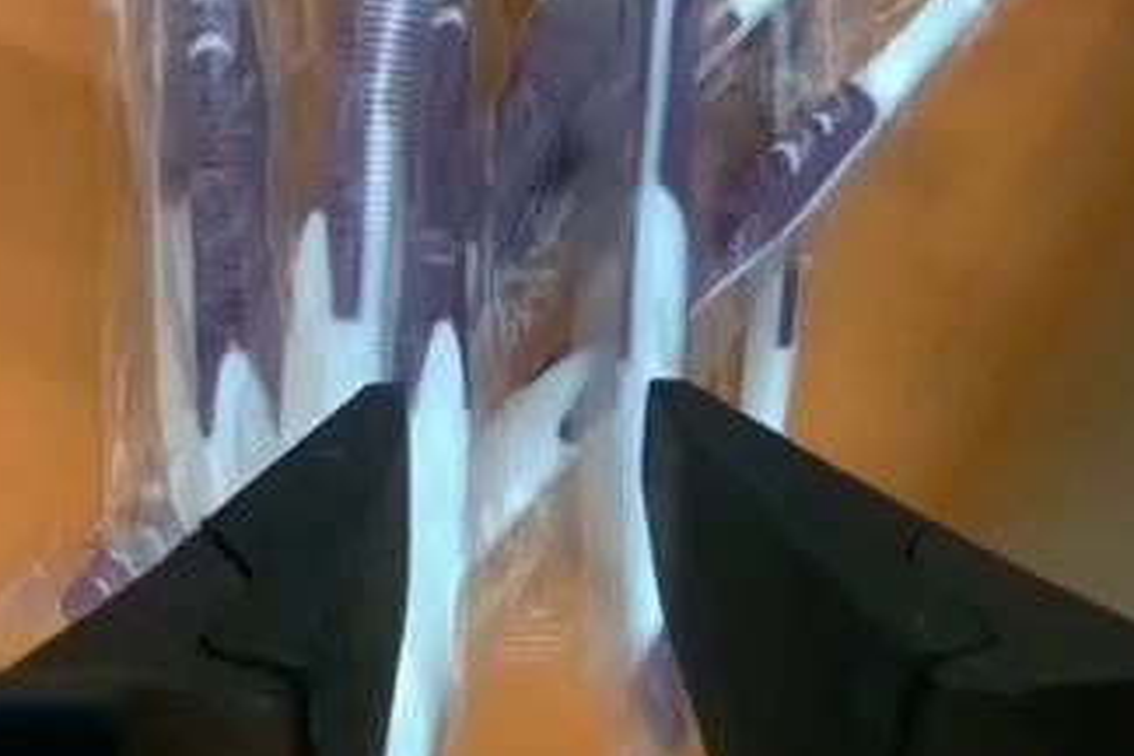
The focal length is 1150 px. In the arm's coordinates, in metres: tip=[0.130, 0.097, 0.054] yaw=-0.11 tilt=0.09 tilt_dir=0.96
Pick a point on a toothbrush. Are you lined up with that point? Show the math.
Toothbrush: at (383, 260)
Going straight down, the gripper lands at: (512, 312)
Gap right in the picture ~ -0.016 m
Gap up in the picture ~ 0.012 m
Picture right, in the arm's axes = (cos(yaw), sin(yaw)) = (cos(-0.11), sin(-0.11)) = (0.994, -0.110)
Picture up, in the arm's axes = (-sin(yaw), cos(yaw)) = (0.110, 0.994)
Move = gap right * picture right + gap up * picture up = -0.016 * (0.994, -0.110) + 0.012 * (0.110, 0.994) = (-0.015, 0.014) m
Target = tip + move = (0.130, 0.097) + (-0.015, 0.014) = (0.115, 0.111) m
Length of the move = sqrt((-0.015)**2 + 0.014**2) = 0.021 m
Lined up (within 0.02 m)? 0.021 >= 0.02, so no
